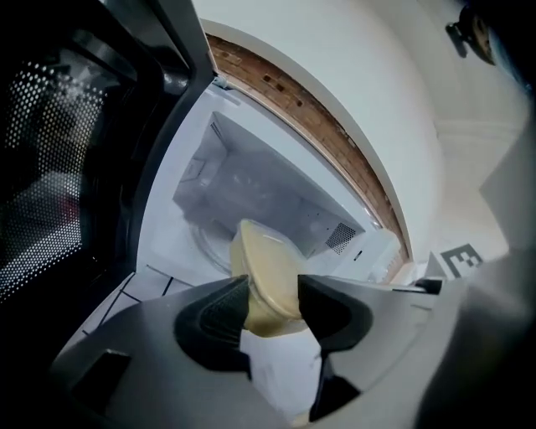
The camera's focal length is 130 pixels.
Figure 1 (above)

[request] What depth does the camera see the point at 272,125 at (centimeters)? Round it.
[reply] 11 centimetres
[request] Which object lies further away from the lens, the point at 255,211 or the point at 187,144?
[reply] The point at 255,211
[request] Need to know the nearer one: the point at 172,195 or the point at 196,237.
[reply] The point at 172,195
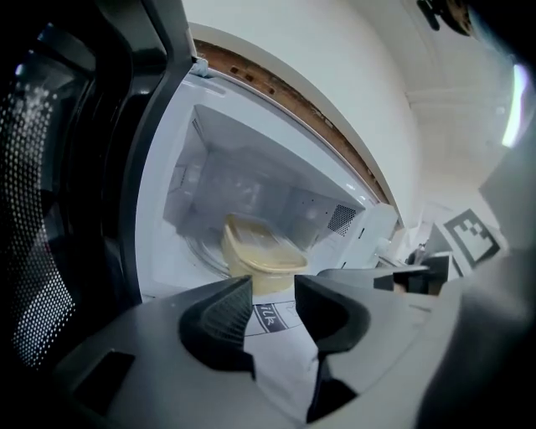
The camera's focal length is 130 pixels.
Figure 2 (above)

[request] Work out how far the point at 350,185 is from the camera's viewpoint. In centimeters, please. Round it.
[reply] 16 centimetres
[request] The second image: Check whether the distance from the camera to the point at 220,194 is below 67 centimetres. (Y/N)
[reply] Y
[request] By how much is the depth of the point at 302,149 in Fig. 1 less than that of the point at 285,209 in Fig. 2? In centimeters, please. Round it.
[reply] 30 centimetres
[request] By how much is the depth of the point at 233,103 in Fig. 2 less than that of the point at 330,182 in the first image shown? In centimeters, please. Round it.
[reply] 6 centimetres
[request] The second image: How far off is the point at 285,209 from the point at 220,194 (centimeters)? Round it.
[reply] 21 centimetres
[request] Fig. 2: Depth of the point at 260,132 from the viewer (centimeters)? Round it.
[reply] 10 centimetres
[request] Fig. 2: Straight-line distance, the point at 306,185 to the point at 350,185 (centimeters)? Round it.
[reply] 15 centimetres
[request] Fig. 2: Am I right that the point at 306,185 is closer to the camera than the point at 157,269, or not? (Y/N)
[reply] N
